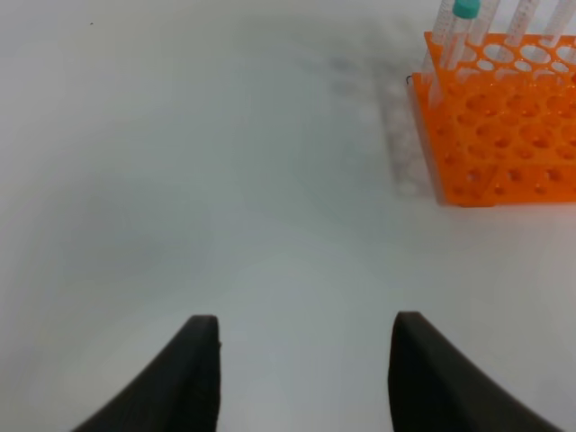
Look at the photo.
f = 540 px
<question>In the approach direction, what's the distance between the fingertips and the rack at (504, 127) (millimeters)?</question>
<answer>285 millimeters</answer>
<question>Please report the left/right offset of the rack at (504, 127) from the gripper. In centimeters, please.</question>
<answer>15.0 centimeters to the right</answer>
